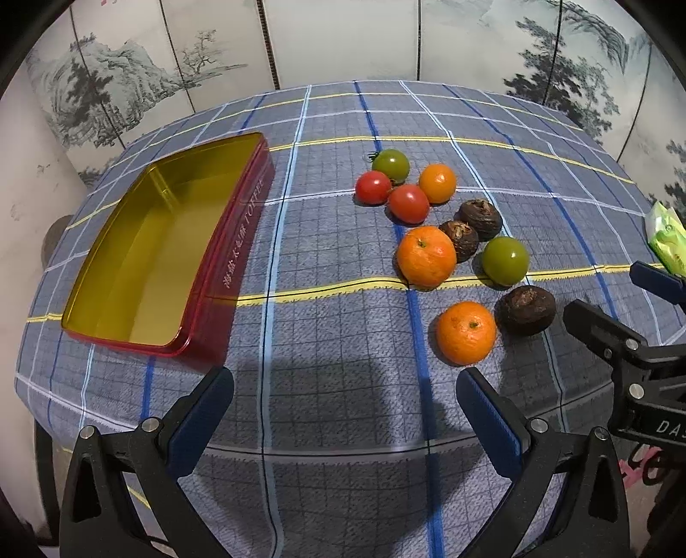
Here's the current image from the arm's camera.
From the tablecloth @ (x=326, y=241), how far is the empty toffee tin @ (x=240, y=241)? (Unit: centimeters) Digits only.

6.9

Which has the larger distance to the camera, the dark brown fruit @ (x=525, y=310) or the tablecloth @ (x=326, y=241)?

tablecloth

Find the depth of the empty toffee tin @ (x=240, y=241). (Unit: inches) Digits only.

7.5

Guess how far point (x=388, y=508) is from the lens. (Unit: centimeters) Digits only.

10.7

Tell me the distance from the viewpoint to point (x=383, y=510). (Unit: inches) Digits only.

4.2

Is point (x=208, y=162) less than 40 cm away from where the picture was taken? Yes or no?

Yes

